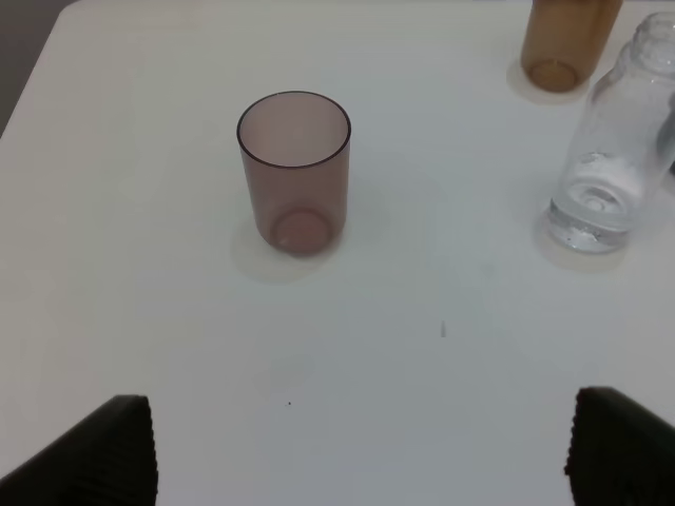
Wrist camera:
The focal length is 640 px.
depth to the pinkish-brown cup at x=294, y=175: 0.393 m
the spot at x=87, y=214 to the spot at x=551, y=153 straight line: 0.371 m
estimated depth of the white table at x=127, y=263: 0.462 m
